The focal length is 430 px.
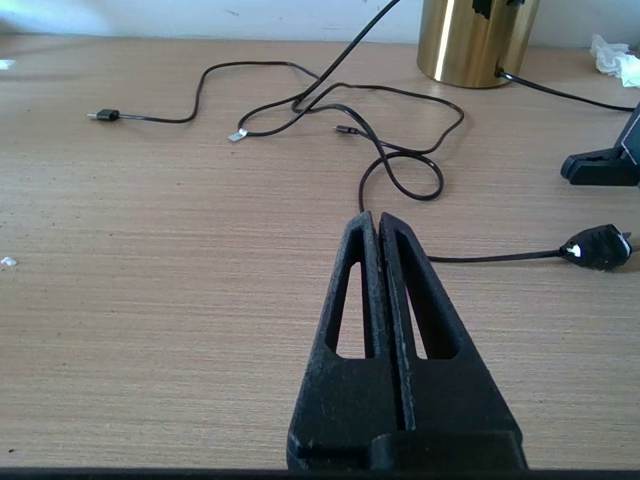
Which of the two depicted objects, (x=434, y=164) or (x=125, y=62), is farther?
(x=125, y=62)

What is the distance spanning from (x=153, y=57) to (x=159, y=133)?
165 mm

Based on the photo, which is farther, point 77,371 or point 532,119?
point 532,119

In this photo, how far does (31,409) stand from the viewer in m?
0.242

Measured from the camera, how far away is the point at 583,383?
243mm

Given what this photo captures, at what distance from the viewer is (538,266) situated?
0.304 metres

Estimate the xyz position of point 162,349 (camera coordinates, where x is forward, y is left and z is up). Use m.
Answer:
(0.265, 0.096, -0.066)

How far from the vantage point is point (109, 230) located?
1.095 feet

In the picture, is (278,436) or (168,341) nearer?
(278,436)

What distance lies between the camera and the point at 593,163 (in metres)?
0.353

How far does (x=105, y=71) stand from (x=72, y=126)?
0.112 metres

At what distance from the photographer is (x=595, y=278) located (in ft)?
0.968

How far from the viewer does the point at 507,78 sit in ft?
1.485

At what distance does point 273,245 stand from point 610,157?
11.88 inches

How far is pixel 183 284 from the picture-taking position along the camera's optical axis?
0.977 ft

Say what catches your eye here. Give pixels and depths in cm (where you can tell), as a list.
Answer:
- table [111, 267]: 31.0 cm
- ethernet cable [408, 189]

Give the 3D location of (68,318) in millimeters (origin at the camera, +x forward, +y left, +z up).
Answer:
(282, 162, -50)

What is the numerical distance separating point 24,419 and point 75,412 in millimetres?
27
